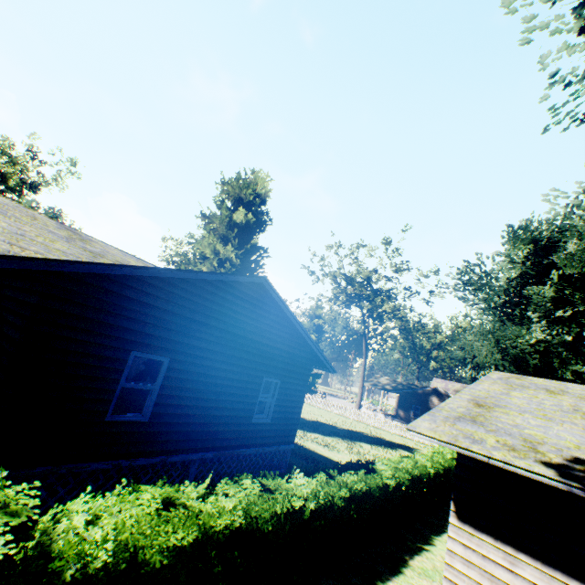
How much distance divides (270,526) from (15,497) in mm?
3883

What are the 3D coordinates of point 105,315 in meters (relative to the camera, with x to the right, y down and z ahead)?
(-4.14, 0.52, 6.47)

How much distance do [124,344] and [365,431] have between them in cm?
2806

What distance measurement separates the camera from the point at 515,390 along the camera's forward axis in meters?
8.45

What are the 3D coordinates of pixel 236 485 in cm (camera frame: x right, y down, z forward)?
(-112, 384, 581)

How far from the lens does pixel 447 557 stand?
587cm

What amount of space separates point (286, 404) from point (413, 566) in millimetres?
6056

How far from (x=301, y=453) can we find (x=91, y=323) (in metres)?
12.9

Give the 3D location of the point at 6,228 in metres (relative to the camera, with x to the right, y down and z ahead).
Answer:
(-6.26, -1.39, 6.41)

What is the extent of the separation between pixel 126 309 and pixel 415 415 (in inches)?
2104

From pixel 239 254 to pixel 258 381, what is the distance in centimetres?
1575

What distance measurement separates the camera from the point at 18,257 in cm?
484

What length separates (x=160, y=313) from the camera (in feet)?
24.5

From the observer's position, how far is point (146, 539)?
3.74 m

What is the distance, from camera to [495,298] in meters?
20.4

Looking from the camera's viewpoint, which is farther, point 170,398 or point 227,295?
point 227,295

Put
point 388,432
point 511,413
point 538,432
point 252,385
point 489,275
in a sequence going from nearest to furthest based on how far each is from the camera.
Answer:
point 538,432, point 511,413, point 252,385, point 489,275, point 388,432

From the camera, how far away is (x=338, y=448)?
18.8 metres

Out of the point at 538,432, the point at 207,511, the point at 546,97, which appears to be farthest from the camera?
the point at 538,432

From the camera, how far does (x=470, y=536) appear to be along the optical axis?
18.9 ft

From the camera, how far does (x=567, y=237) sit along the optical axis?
15.9m

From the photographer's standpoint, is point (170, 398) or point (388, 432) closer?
point (170, 398)

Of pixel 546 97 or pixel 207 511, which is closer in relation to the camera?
pixel 207 511
